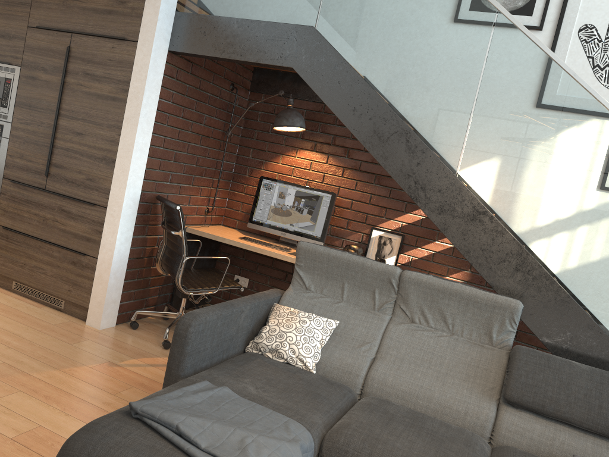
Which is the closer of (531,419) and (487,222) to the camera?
(531,419)

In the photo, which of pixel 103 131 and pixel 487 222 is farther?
pixel 103 131

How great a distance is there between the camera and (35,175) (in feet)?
12.9

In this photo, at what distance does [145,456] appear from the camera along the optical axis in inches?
64.8

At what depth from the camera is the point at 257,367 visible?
8.43ft

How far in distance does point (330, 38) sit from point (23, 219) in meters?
2.63

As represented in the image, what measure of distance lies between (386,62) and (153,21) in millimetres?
1585

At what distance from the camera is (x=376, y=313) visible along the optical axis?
2971 mm

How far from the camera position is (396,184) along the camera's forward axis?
14.0 ft

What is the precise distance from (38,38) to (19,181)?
1.07 m

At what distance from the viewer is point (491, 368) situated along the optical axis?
2.67m

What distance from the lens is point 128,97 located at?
3593 mm

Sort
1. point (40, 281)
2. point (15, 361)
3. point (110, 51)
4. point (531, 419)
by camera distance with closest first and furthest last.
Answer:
1. point (531, 419)
2. point (15, 361)
3. point (110, 51)
4. point (40, 281)

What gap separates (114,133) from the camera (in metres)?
3.64

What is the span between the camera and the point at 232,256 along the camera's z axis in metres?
4.86

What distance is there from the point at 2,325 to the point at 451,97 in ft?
10.3

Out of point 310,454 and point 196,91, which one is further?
point 196,91

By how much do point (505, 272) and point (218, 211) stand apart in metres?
2.72

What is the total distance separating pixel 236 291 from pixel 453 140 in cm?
261

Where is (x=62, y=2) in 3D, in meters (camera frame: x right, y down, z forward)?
(-1.75, -1.63, 3.81)

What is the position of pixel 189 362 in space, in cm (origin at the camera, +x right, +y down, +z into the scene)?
(-51, 59, 234)

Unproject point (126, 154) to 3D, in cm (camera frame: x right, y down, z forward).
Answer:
(-121, -51, 360)

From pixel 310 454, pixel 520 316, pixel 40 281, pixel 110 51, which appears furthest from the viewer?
pixel 40 281
